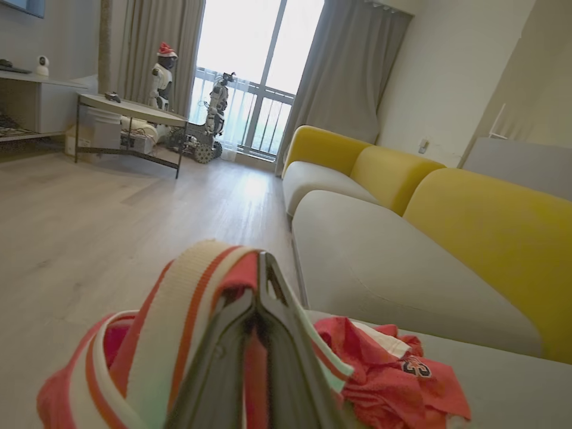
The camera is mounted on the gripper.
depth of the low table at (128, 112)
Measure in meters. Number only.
1.840
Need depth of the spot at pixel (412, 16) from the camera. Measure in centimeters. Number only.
336.2
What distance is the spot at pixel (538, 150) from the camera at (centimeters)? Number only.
138.8
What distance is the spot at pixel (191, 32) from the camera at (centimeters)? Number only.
311.1
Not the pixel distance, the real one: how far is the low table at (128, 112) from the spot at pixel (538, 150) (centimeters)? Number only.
221.7
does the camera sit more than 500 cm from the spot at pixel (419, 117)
No.
